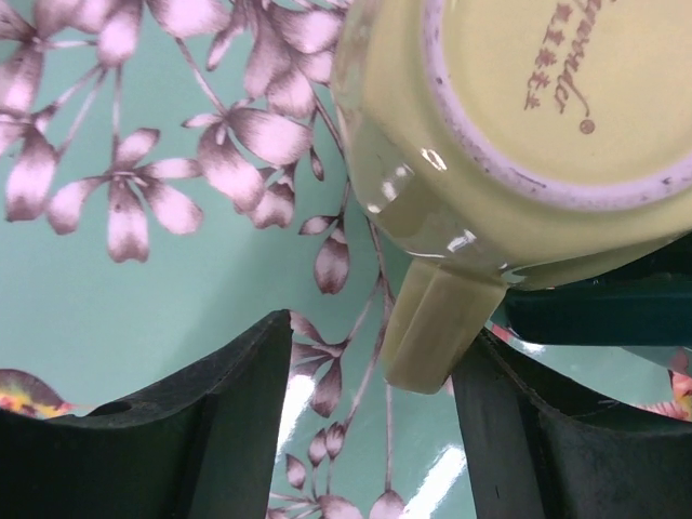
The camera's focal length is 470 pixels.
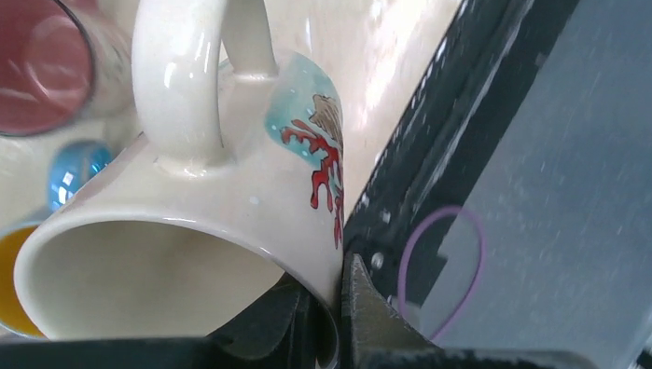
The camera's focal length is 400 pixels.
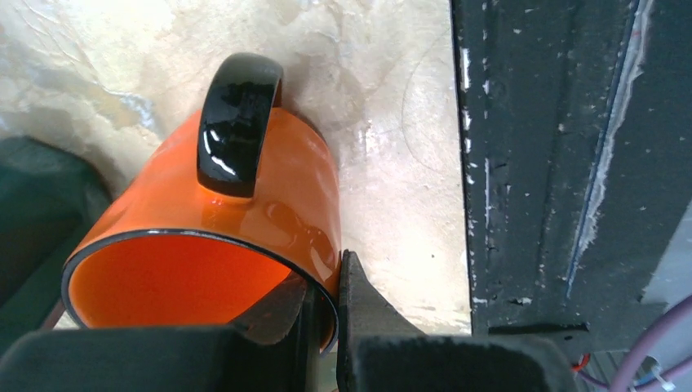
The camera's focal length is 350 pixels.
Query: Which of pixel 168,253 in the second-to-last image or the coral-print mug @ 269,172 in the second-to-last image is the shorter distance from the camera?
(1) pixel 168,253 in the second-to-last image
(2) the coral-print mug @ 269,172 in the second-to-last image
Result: (2)
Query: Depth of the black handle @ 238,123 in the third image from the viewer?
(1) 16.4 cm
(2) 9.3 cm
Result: (2)
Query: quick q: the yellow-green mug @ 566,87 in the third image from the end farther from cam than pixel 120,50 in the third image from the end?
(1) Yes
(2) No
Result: (2)
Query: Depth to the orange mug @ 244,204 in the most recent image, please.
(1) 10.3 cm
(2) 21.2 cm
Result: (1)
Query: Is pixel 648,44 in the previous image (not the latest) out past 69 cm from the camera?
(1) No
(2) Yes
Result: (1)
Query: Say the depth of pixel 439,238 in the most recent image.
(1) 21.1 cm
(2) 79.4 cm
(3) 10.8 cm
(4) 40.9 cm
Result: (1)
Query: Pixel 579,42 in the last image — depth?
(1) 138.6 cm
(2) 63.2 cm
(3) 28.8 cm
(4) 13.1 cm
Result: (4)
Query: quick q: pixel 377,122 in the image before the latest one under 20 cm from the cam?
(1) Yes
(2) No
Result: (2)
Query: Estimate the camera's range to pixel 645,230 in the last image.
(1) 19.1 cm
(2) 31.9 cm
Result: (1)
